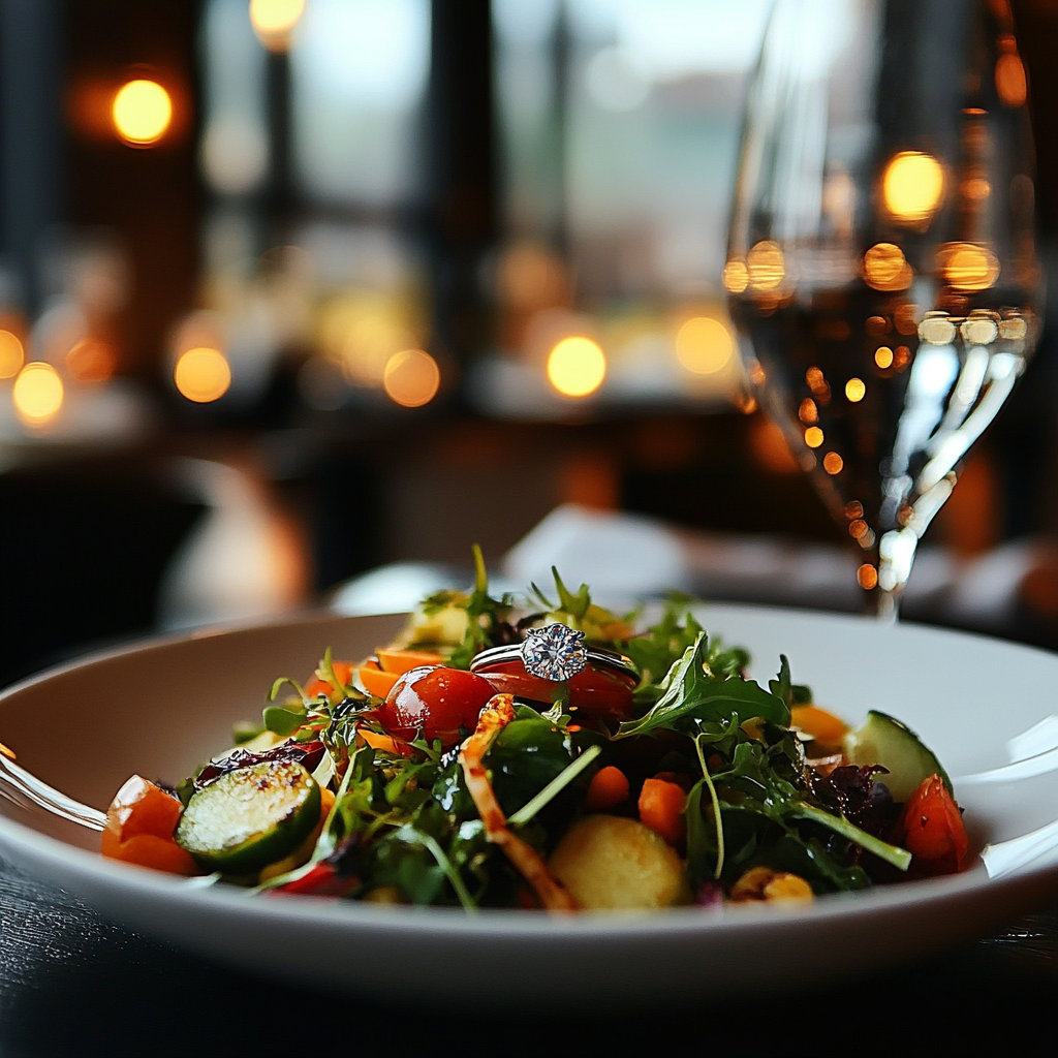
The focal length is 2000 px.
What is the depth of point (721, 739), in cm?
31.9
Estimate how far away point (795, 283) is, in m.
0.346
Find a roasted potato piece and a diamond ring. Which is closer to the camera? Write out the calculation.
Roasted potato piece: pixel (618, 866), depth: about 29.1 cm
Diamond ring: pixel (557, 655), depth: about 32.2 cm
Depths: 29.1 < 32.2
Closer to the camera: roasted potato piece
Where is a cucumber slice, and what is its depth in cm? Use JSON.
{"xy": [250, 817], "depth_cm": 29.7}
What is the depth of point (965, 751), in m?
0.354
